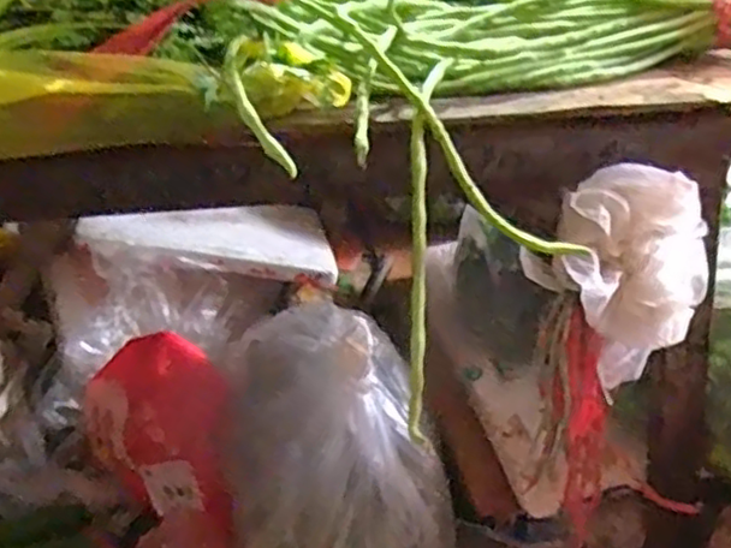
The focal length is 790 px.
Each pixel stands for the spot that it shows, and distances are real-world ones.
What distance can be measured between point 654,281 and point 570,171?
10.5 centimetres

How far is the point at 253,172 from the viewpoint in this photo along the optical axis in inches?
22.87

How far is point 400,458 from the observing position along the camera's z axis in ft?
2.672

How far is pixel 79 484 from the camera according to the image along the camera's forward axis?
1051 millimetres

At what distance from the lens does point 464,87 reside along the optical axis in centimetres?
60.2

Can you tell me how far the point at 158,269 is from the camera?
115.9 cm

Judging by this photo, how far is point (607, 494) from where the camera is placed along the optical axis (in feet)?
2.900

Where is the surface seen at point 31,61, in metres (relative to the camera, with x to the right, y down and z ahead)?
(-0.191, -0.122, 0.450)

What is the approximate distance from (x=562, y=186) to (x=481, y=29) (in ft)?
0.509

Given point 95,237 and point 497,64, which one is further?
point 95,237

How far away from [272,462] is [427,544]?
0.615 ft

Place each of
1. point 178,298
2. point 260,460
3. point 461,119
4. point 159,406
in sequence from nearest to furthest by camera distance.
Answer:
point 461,119
point 260,460
point 159,406
point 178,298

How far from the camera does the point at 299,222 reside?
1.281 metres

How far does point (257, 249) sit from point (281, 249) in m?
0.042

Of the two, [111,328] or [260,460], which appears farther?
[111,328]

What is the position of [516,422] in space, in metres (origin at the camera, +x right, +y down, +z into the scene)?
(0.181, 0.178, 0.955)

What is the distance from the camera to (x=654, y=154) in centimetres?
60.9

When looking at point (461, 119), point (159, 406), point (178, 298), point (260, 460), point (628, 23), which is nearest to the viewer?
point (461, 119)

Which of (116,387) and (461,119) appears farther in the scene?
(116,387)

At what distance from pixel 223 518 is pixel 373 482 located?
21.4cm

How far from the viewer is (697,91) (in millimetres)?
621

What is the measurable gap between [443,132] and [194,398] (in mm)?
611

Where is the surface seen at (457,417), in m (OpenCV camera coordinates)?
(0.116, 0.182, 1.008)
